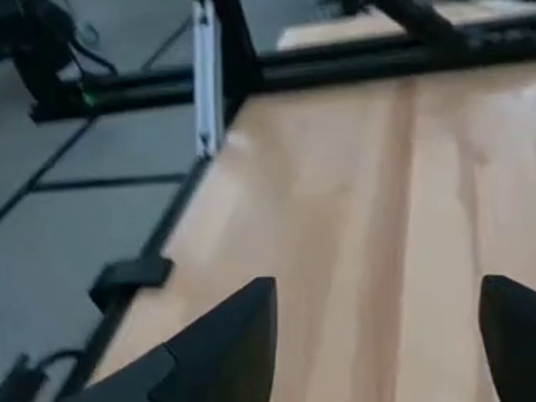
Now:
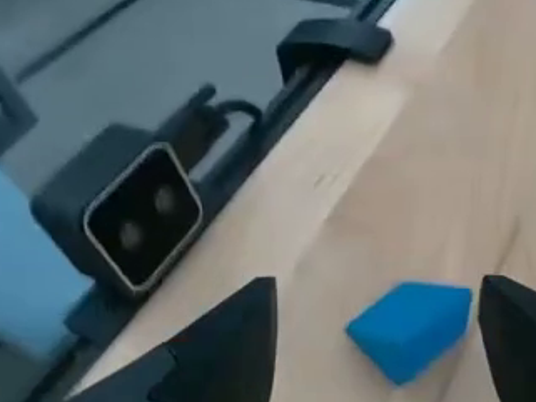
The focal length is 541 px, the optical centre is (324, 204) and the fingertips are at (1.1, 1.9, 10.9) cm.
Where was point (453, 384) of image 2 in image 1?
out of view
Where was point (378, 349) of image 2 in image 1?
out of view
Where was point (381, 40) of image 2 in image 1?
[163, 267]
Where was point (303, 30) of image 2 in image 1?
[105, 277]
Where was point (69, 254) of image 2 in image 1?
out of view
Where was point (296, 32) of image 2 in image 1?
[100, 280]
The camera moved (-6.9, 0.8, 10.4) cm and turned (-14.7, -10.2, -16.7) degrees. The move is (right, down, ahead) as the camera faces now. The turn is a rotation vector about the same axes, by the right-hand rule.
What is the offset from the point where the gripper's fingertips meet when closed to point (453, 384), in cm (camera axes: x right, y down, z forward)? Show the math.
In image 1: out of view, so can't triangulate
Depth ≈ 17.1 cm
Right of the camera = (x - centre x) · depth / focal length = (453 - 324) · 17.1 / 541 = 4.1 cm
Down from the camera = (y - centre y) · depth / focal length = (384 - 204) · 17.1 / 541 = 5.7 cm
From the fingertips = (right, down, depth) - fingertips = (4.1, 5.7, 17.1) - (1.1, 1.9, 10.9) = (3.0, 3.8, 6.2) cm
Is that point where the fingertips would close? no
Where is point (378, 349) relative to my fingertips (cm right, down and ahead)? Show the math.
In image 1: out of view, so can't triangulate
Depth ≈ 16.8 cm
Right of the camera = (x - centre x) · depth / focal length = (378 - 324) · 16.8 / 541 = 1.7 cm
Down from the camera = (y - centre y) · depth / focal length = (349 - 204) · 16.8 / 541 = 4.5 cm
From the fingertips = (right, down, depth) - fingertips = (1.7, 4.5, 16.8) - (1.1, 1.9, 10.9) = (0.6, 2.6, 5.9) cm
Is that point where the fingertips would close? no
